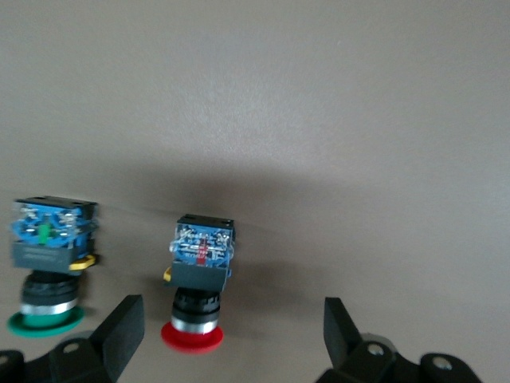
### If you push the green button at x=49, y=270 toward the centre of the photo, on which side of it are you, right or left?
[a] right
[b] left
b

### To nest the red button at x=200, y=279 onto the green button at x=49, y=270, which horizontal direction must the red button at x=200, y=279 move as the camera sees it: right or left?
[a] right
[b] left
b

